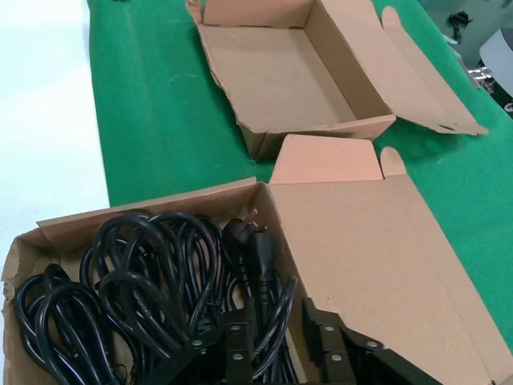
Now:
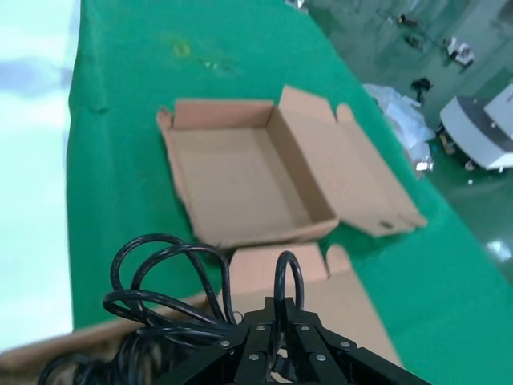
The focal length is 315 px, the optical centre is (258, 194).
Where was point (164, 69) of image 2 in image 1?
out of view
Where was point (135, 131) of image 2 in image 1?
[161, 25]
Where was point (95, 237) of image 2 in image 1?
[128, 128]
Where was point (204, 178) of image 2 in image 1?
[241, 75]
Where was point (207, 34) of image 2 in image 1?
out of view
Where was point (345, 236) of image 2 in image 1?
[398, 141]
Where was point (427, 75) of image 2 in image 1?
[465, 10]
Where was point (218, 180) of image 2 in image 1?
[256, 78]
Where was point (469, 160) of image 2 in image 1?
[509, 102]
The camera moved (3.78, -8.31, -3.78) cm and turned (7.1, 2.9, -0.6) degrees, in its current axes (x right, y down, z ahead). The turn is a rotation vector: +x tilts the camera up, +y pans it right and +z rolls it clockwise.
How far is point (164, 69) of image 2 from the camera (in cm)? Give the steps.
In image 1: out of view, so can't triangulate
Estimated depth: about 59.6 cm
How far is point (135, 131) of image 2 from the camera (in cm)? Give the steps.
In image 1: (161, 25)
Lens distortion: small
Without the rotation = (161, 25) rotated by (-7.1, -2.9, 0.6) degrees = (151, 69)
Shift in y = 69 - 131 = -62 px
Pixels from centre = 69 - 194 = -125 px
Depth = (focal length * move down - pixels from centre * move ahead) / shift = (315 * (-8.31) - (-125) * (-3.78)) / (-62) = (-2617.65 - 472.5) / (-62) = -3090.15 / (-62) = 49.8 cm
